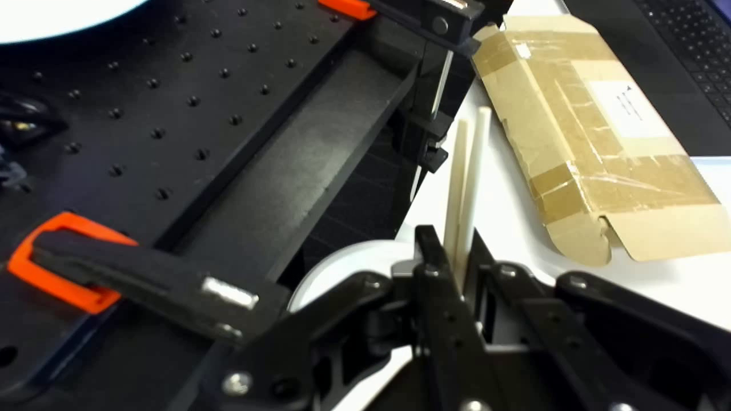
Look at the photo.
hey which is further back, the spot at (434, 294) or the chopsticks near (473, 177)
The chopsticks near (473, 177).
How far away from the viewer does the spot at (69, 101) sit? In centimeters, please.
About 20.4cm.
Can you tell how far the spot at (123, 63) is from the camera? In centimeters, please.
About 22.2cm.
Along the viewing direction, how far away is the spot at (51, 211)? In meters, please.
About 0.170m.
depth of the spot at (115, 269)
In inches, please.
About 5.2in.
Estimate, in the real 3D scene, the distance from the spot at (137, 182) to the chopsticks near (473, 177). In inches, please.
About 5.6in.
